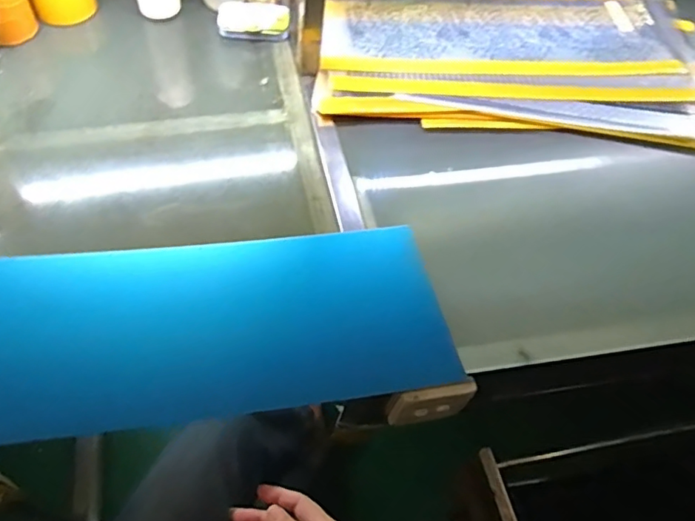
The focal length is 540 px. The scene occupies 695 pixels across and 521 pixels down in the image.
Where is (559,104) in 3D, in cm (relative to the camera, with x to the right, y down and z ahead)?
(31.4, -23.3, 84.6)

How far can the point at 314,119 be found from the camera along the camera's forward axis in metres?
0.769

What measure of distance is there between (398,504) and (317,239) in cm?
50.3

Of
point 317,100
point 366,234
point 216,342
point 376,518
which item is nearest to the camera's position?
point 216,342

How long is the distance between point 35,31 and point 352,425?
74.5 cm

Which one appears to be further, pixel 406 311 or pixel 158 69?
pixel 158 69

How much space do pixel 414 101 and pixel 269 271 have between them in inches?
14.14

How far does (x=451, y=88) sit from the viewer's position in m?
0.830

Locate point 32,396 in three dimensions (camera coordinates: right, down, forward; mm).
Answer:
(-299, 129, 480)

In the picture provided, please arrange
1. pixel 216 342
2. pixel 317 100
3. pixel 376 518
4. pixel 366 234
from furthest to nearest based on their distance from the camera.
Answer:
pixel 376 518 > pixel 317 100 > pixel 366 234 > pixel 216 342

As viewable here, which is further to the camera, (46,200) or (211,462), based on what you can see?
(46,200)

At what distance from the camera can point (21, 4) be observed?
2.447ft

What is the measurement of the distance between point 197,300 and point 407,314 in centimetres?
24.1

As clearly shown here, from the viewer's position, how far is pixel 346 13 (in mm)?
896

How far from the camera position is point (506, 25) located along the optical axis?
936 mm

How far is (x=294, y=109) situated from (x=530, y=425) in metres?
0.576

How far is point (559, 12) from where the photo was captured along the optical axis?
3.179 feet

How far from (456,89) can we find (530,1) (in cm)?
29.2

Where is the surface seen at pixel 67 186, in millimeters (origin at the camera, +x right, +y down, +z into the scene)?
(-499, -132, 914)

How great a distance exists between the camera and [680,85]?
0.888 metres

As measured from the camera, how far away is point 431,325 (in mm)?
618

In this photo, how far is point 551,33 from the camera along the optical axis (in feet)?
3.069

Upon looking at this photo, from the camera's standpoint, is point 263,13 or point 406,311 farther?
point 263,13
